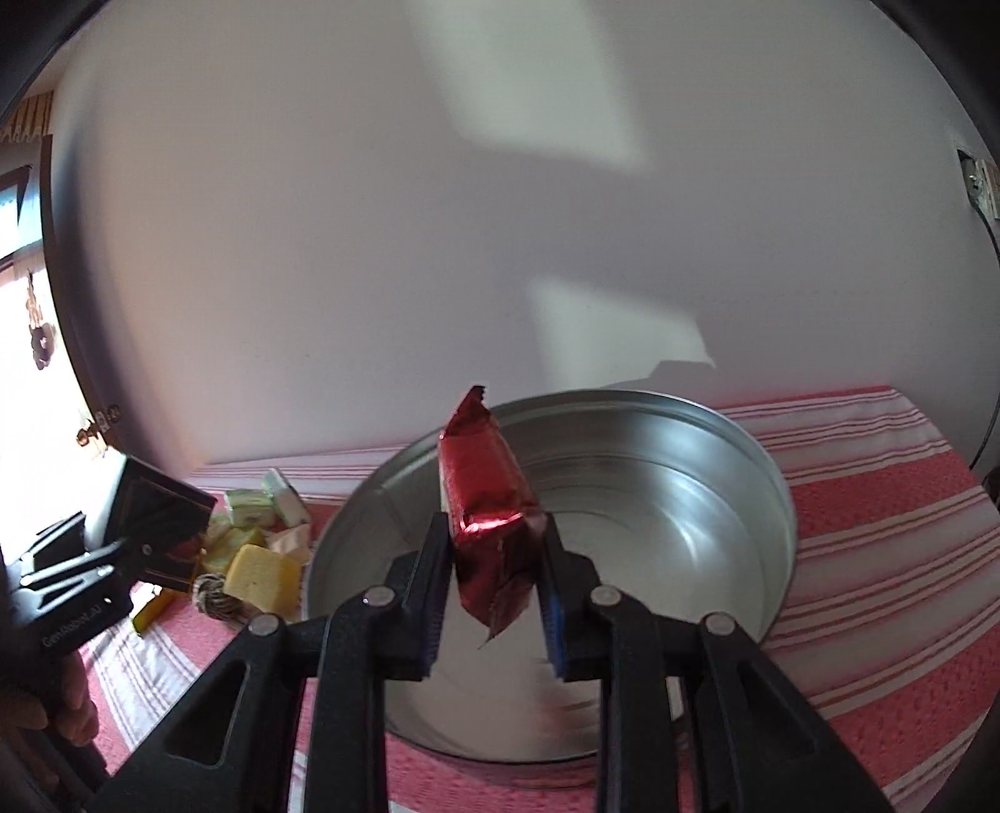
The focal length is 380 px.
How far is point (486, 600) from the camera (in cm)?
10.2
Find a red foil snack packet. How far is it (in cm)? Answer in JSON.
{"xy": [491, 500], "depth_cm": 10.0}
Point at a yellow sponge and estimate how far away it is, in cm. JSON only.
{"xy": [262, 575], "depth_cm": 23.8}
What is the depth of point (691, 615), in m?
0.163
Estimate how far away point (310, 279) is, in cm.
39.7
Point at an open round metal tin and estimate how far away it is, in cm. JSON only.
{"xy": [718, 537], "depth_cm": 19.1}
